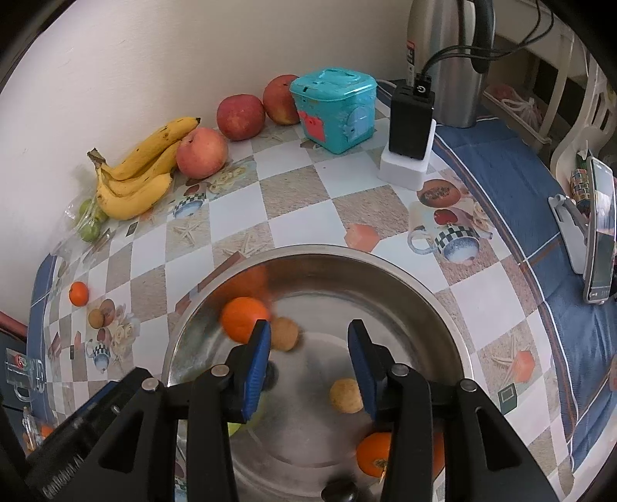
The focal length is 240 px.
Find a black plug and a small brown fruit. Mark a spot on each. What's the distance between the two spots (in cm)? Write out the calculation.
Black plug: at (412, 103), depth ≈ 14.7 cm
Small brown fruit: at (285, 331), depth ≈ 17.2 cm
Gap across the image ≈ 20.9 cm
Depth gap = 17.2 − 14.7 = 2.5 cm
Total distance = √(gap across the image² + depth gap²) = √(20.9² + 2.5²) = 21.0 cm
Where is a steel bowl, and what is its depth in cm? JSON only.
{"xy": [296, 443], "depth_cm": 14.7}
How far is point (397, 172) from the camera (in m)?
0.213
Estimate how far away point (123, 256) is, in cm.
26.3
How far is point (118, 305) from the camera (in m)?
0.234
